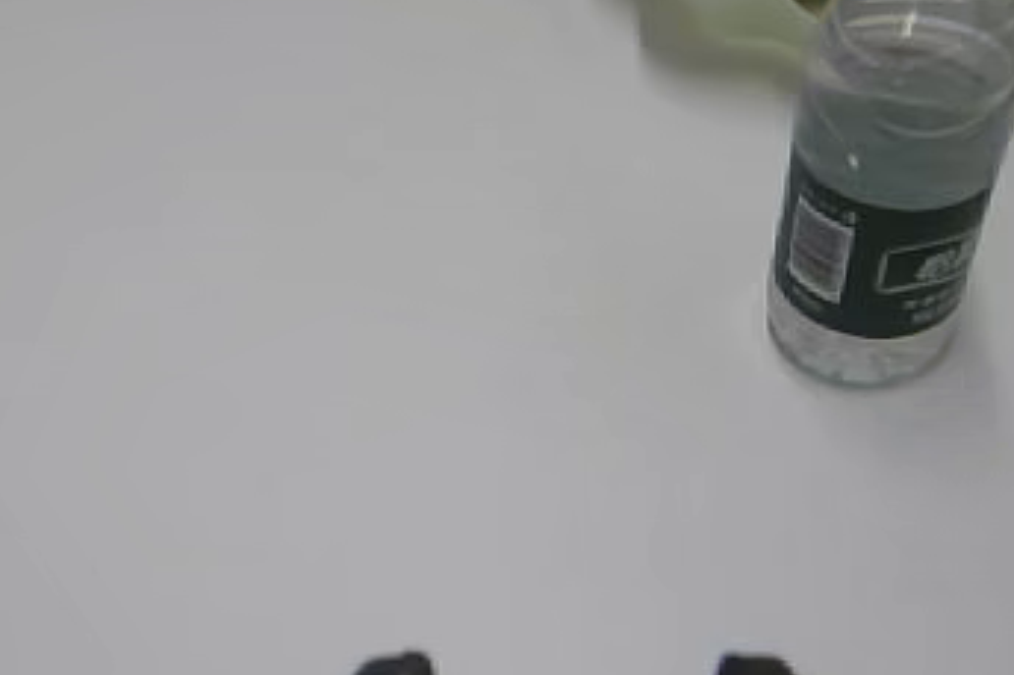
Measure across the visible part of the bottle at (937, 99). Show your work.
Actual size: about 5.5 cm
Endpoints: (809, 65), (1011, 120)
Size in pixels = sqrt((1011 - 809)^2 + (120 - 65)^2) = 209 px
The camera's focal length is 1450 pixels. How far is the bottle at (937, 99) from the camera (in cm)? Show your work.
Distance = focal length * actual size / size in pixels = 1450 * 5.5 / 209 = 38.2 cm
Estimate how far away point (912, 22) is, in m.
0.367
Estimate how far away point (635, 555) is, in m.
0.413
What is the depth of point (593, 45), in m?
0.572
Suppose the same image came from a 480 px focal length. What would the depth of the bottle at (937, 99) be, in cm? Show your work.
Distance = focal length * actual size / size in pixels = 480 * 5.5 / 209 = 12.6 cm
